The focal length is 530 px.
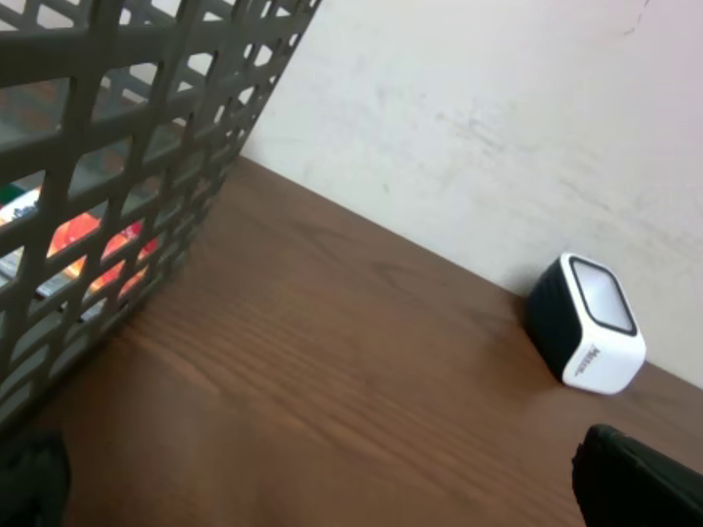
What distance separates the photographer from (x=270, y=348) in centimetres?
36.4

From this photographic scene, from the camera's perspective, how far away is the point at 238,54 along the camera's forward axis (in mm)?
200

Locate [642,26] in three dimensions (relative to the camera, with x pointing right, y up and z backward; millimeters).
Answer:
(276, 226, -516)

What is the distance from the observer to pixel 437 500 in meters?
0.326

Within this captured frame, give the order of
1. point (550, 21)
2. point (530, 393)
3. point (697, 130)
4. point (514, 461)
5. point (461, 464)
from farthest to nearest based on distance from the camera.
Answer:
1. point (697, 130)
2. point (550, 21)
3. point (530, 393)
4. point (514, 461)
5. point (461, 464)

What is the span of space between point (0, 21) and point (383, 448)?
376mm

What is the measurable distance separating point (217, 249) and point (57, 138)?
12.43 inches

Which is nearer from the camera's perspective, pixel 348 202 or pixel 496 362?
pixel 496 362

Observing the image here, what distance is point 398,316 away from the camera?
0.483 metres

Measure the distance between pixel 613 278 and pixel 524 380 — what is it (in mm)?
175

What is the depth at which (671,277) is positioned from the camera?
0.632m

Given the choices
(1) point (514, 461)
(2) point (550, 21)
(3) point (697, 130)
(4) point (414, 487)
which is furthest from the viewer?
(3) point (697, 130)

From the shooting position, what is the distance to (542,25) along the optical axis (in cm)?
52.1

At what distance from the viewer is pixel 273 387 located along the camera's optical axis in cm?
33.6

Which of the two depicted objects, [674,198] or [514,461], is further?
[674,198]

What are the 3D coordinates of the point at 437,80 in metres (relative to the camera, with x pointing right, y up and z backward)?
(0.088, 0.190, -0.553)

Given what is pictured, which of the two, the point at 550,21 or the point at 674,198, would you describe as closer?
the point at 550,21

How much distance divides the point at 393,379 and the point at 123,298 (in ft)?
0.686

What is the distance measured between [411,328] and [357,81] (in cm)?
27.0

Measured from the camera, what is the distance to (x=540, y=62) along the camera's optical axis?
53.7 centimetres

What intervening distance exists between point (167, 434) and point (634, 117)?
535mm

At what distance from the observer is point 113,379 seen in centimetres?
28.3

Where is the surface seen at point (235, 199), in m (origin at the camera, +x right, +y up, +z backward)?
(-0.116, 0.063, -0.516)
